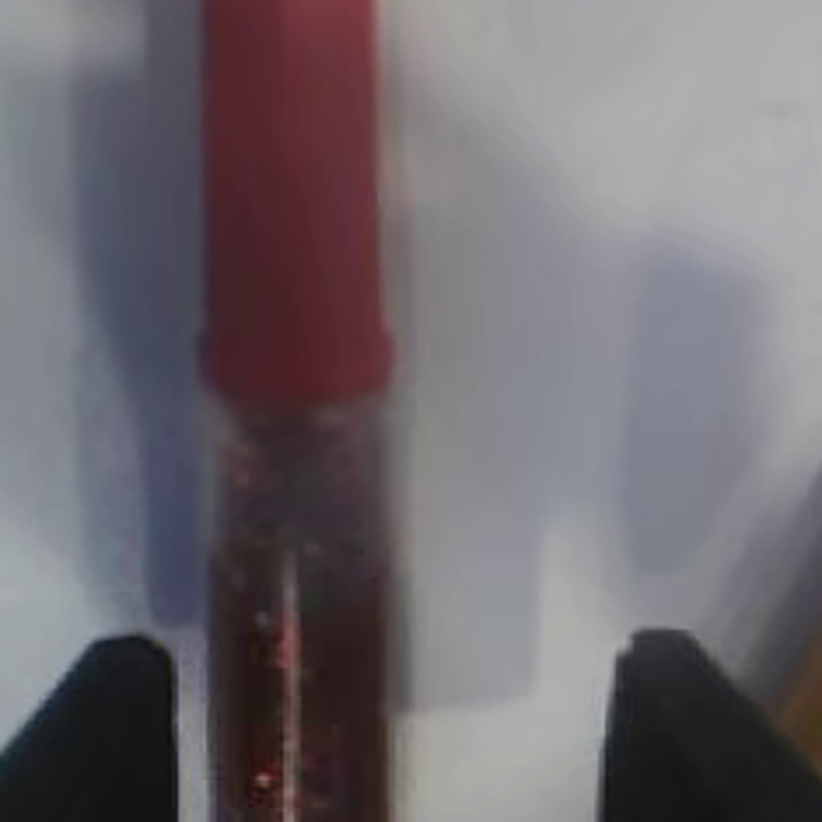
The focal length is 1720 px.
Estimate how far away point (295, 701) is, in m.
0.126
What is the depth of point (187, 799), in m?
0.138
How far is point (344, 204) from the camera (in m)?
0.115
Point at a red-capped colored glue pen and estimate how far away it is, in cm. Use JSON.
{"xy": [295, 274], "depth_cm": 11.5}
